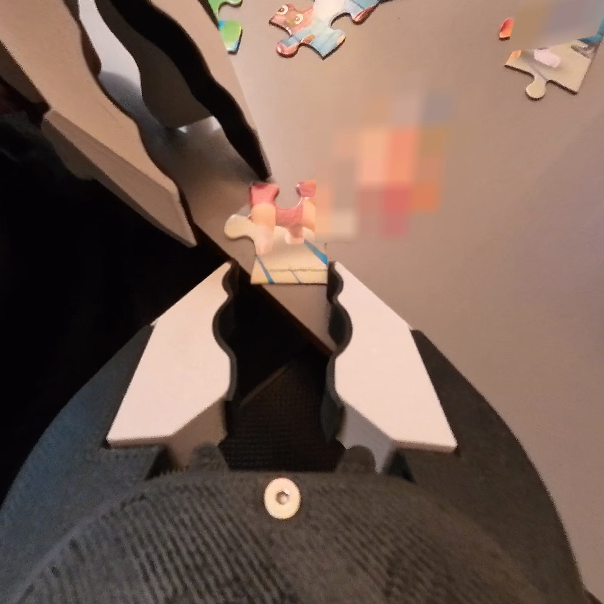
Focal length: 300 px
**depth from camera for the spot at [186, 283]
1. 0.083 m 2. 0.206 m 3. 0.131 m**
2.

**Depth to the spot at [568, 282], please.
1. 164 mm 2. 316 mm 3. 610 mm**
1.

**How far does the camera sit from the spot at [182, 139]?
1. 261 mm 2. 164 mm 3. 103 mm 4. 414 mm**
2.

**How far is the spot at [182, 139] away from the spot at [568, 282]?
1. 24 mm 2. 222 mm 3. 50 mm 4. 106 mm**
2.

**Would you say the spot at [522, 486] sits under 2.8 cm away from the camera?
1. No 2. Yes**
1.

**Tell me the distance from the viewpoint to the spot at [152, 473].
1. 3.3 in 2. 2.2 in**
2.

